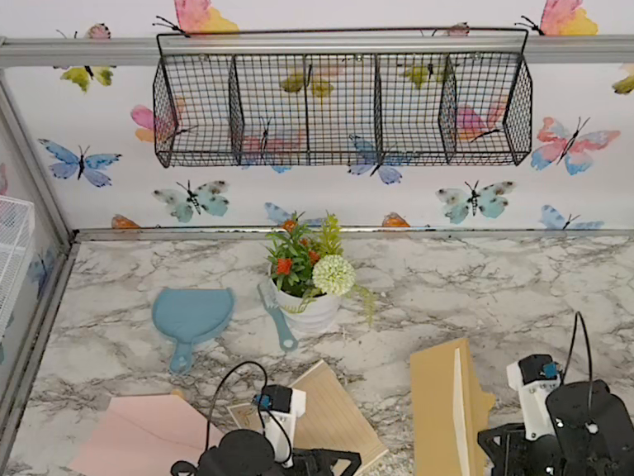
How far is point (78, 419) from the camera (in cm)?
98.1
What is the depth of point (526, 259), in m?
1.207
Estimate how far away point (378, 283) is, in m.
1.167
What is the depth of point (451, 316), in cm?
111.2
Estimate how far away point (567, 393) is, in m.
0.610
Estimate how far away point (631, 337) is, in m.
1.082
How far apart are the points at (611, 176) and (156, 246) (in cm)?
88.3
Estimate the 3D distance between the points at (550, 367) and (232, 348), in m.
0.563
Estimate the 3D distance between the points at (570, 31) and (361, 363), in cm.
61.7
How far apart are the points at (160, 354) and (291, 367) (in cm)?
22.7
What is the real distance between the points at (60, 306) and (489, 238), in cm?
82.7
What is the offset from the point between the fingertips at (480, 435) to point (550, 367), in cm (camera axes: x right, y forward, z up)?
5.6, -9.2, 9.6
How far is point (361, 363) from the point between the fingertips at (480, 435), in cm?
30.8
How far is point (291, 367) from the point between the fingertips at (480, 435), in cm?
36.8
